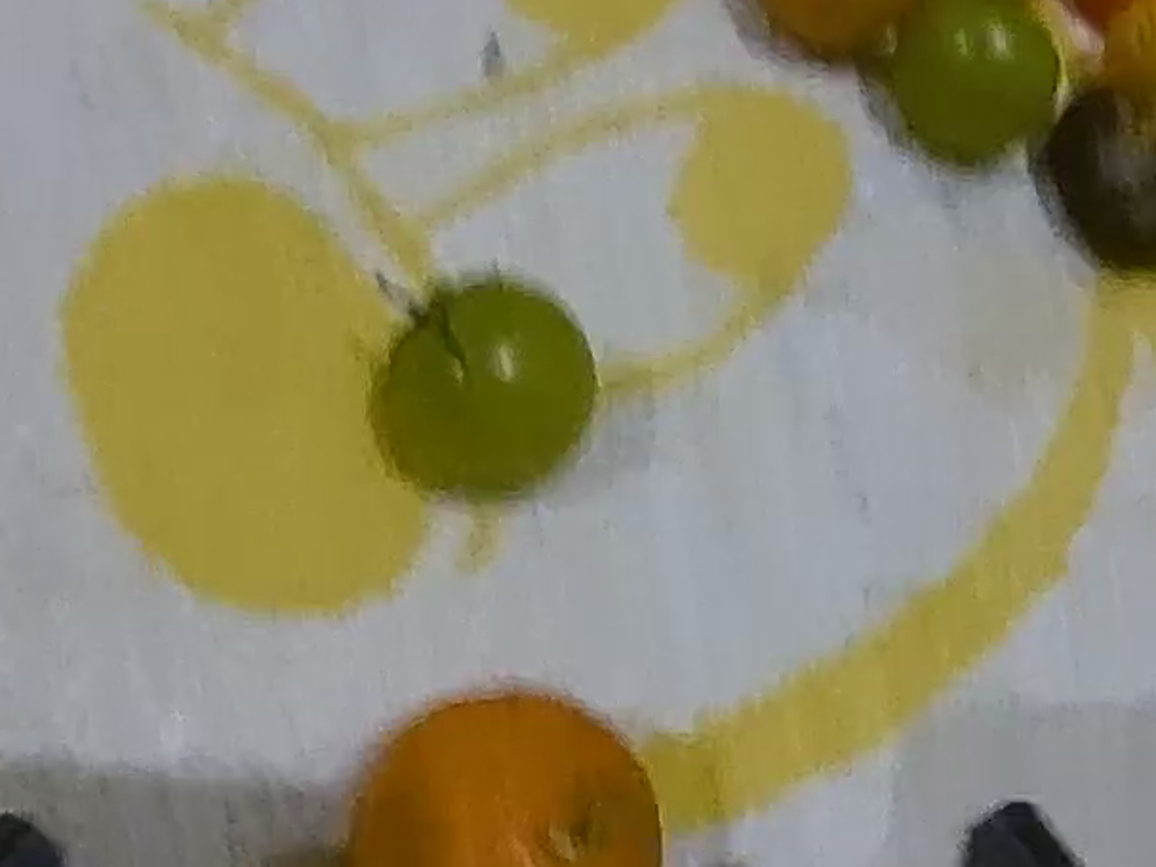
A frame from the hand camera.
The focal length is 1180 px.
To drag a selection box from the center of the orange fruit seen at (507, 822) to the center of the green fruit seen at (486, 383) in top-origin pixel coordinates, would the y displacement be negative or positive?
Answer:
negative
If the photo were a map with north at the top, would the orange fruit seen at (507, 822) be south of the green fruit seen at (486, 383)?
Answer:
yes
